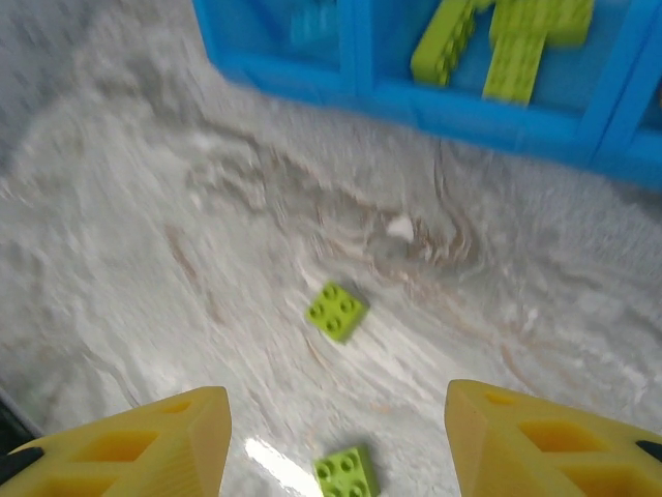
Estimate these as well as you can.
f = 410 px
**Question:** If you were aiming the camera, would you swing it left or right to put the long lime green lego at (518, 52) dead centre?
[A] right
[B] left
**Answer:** A

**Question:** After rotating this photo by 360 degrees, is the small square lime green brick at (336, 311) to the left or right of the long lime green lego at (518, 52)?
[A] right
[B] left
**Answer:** B

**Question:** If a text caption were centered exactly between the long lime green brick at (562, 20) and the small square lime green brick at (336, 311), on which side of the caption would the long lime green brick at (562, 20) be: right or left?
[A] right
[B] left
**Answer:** A

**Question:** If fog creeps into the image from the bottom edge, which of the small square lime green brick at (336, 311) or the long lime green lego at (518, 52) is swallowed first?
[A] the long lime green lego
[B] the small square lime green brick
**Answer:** B

